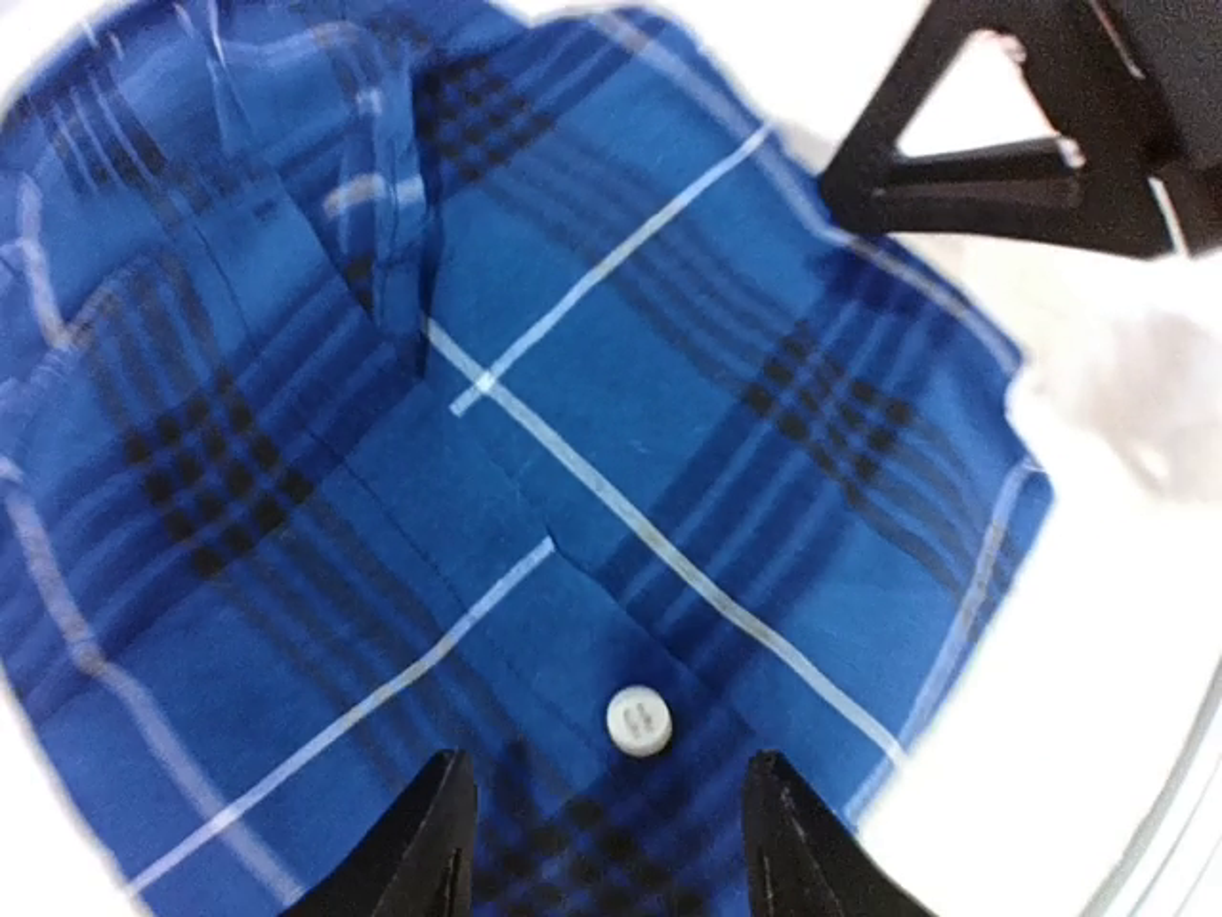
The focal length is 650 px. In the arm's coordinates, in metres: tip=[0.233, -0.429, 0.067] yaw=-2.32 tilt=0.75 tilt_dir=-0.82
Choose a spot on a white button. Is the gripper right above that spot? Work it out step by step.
White button: pixel (638, 715)
Going straight down, the gripper lands at: (597, 752)
Error right in the picture ≈ 0.008 m
Error up in the picture ≈ 0.009 m
Picture right, in the arm's axes = (cos(yaw), sin(yaw)) = (cos(-2.32), sin(-2.32)) = (-0.681, -0.732)
Picture up, in the arm's axes = (-sin(yaw), cos(yaw)) = (0.732, -0.681)
Move = error right * picture right + error up * picture up = 0.008 * (-0.681, -0.732) + 0.009 * (0.732, -0.681) = (0.001, -0.012) m
Target = tip + move = (0.233, -0.429) + (0.001, -0.012) = (0.234, -0.441) m
Distance to move = sqrt(0.001^2 + (-0.012)^2) = 0.012 m
Lined up (within 0.02 m)? 0.012 < 0.02, so yes
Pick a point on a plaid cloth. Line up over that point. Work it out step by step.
Plaid cloth: pixel (461, 392)
Going straight down, the gripper lands at: (597, 752)
Error right in the picture ≈ -0.032 m
Error up in the picture ≈ 0.080 m
Picture right, in the arm's axes = (cos(yaw), sin(yaw)) = (cos(-2.32), sin(-2.32)) = (-0.681, -0.732)
Picture up, in the arm's axes = (-sin(yaw), cos(yaw)) = (0.732, -0.681)
Move = error right * picture right + error up * picture up = -0.032 * (-0.681, -0.732) + 0.080 * (0.732, -0.681) = (0.080, -0.031) m
Target = tip + move = (0.233, -0.429) + (0.080, -0.031) = (0.313, -0.460) m
Distance to move = sqrt(0.080^2 + (-0.031)^2) = 0.086 m
Lined up before the move (within 0.02 m)? 0.086 >= 0.02, so no
